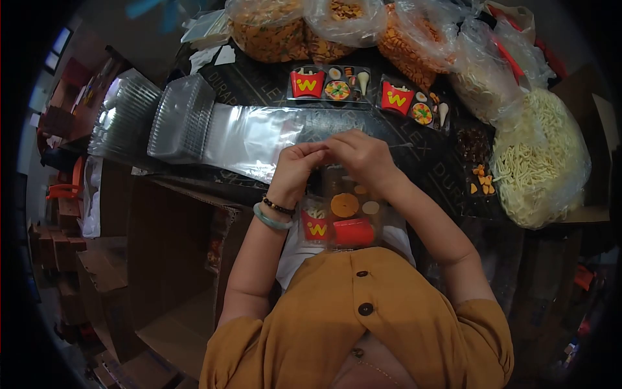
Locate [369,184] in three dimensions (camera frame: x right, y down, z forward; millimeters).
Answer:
(72, -15, 290)

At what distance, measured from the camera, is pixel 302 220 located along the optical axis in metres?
0.465

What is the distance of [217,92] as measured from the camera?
446 mm

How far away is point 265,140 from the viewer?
0.420 meters

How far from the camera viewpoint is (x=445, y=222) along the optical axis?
0.939 feet

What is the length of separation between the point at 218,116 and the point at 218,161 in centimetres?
12.7

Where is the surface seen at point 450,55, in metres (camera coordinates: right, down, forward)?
(0.315, -0.338, 0.320)

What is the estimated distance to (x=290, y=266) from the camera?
0.468 metres

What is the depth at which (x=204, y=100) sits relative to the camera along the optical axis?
38.5 cm

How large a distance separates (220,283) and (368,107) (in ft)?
1.708

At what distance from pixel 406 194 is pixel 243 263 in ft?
0.951

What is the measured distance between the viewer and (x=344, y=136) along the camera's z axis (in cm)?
29.4

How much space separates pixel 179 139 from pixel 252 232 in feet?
0.841

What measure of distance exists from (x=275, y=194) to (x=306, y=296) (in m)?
0.158

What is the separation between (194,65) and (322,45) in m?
0.427

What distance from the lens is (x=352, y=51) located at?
16.69 inches

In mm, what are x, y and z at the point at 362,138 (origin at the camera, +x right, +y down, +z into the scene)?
(62, -84, 288)

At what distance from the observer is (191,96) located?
13.08 inches
